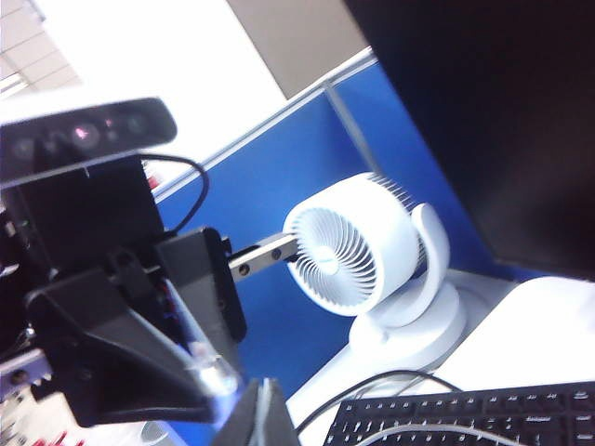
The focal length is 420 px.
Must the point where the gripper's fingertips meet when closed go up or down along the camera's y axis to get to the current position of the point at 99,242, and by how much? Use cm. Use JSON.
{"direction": "up", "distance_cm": 2.8}

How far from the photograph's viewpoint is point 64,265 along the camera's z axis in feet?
0.583

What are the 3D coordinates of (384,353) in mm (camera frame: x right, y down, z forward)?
(131, 212, 679)

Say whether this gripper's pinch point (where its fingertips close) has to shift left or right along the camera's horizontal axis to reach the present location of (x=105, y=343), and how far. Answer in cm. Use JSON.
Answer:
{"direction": "left", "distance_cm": 5.7}

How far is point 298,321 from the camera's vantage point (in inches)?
30.75

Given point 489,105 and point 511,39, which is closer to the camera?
point 511,39

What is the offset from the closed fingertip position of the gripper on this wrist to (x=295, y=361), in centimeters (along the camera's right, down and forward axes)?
(-0.5, 22.2, 68.5)

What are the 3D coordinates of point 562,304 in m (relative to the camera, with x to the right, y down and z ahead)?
(0.336, 0.107, 0.549)

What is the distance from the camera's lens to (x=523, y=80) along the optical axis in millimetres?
299

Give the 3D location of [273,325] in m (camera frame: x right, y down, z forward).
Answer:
(-0.052, 0.188, 0.763)

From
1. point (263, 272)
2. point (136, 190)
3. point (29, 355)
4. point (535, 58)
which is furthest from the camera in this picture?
point (263, 272)

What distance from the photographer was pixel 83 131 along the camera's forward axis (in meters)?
0.155

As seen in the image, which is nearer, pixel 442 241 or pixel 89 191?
pixel 89 191

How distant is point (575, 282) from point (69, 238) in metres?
0.608

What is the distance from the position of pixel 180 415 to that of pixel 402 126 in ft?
2.041

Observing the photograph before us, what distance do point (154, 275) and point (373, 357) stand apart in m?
0.570

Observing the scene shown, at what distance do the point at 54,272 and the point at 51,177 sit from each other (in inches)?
1.59

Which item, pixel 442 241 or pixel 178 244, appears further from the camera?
pixel 442 241

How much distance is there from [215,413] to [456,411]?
1.408 feet

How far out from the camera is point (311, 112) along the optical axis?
773 mm

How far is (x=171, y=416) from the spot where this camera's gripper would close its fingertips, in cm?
5.8

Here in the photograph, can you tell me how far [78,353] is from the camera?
0.519 feet

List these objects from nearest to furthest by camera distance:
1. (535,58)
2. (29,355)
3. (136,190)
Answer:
(29,355) → (136,190) → (535,58)

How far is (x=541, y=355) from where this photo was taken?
50.3 cm

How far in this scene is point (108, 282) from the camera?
0.529 feet

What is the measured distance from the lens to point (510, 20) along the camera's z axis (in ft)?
0.908

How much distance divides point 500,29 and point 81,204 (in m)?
0.279
